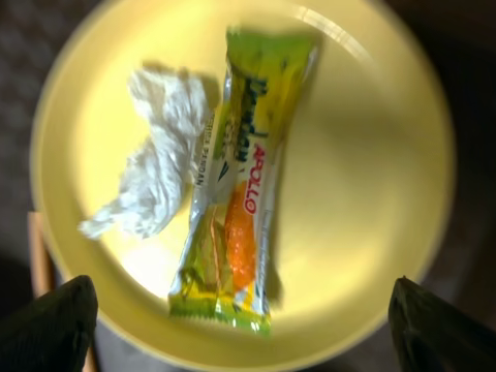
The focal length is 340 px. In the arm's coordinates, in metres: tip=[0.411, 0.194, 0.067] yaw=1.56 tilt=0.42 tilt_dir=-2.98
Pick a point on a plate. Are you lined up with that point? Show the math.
Plate: at (364, 200)
Spot straight below the gripper: (249, 255)
Error right in the image: about 0.054 m
Error up in the image: about 0.027 m
Image right, in the arm's axes = (cos(yaw), sin(yaw)) = (cos(1.56), sin(1.56)) = (0.011, 1.000)
Image up, in the arm's axes = (-sin(yaw), cos(yaw)) = (-1.000, 0.011)
Move = error right * image right + error up * image up = 0.054 * (0.011, 1.000) + 0.027 * (-1.000, 0.011) = (-0.026, 0.054) m
New position = tip + move = (0.411, 0.194) + (-0.026, 0.054) = (0.385, 0.248) m
Distance to move = sqrt((-0.026)^2 + 0.054^2) = 0.060 m
Lined up (within 0.02 m)? 0.060 >= 0.02, so no
